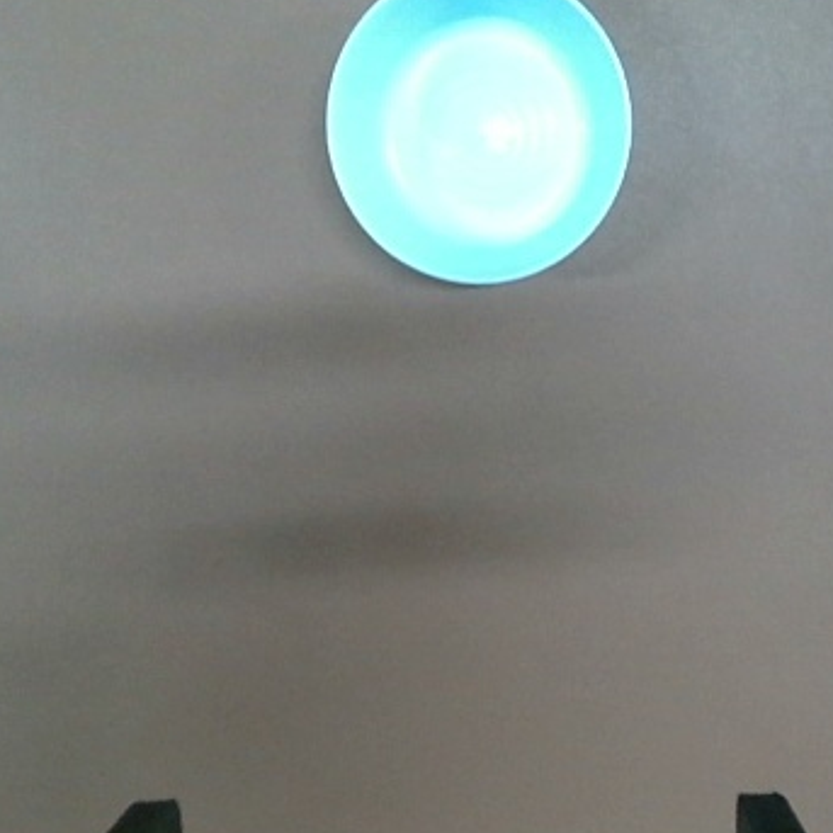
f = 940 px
tool tip to the blue bowl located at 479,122 along axis: 26.9 centimeters
the blue bowl vertical offset from gripper line, gripper frame: 18.3 centimeters up
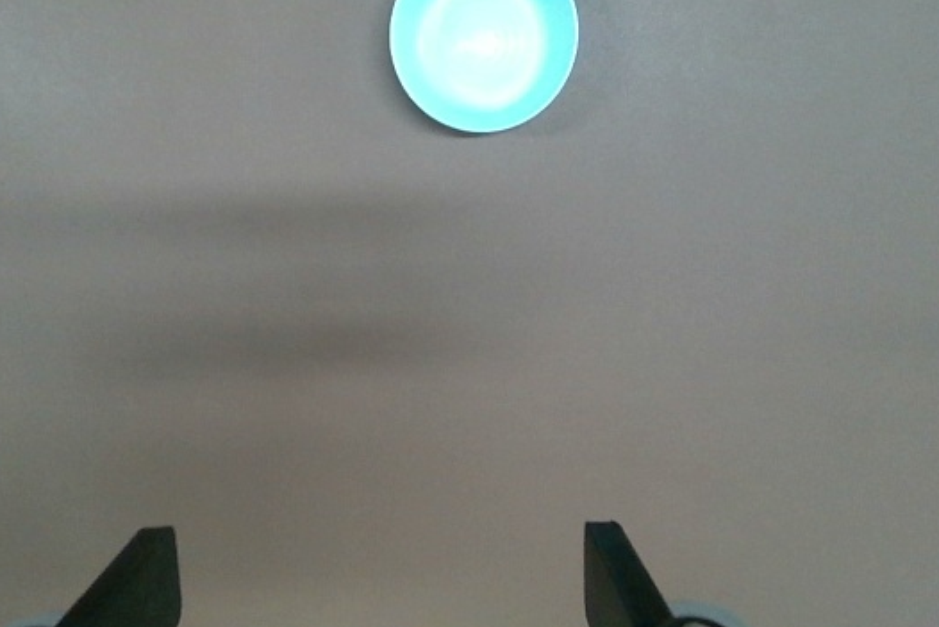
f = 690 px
tool tip to the blue bowl located at 481,34 along axis: 34.0 centimeters
the blue bowl located at 481,34 vertical offset from gripper line, gripper frame: 19.6 centimeters up
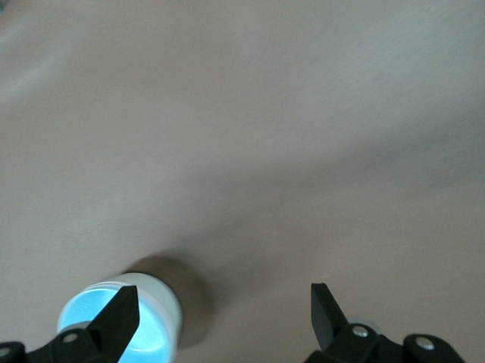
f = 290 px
tool tip to the bowl located at 154,331 along axis: 10.5 centimeters
the bowl located at 154,331 vertical offset from gripper line, gripper frame: 9.6 centimeters down
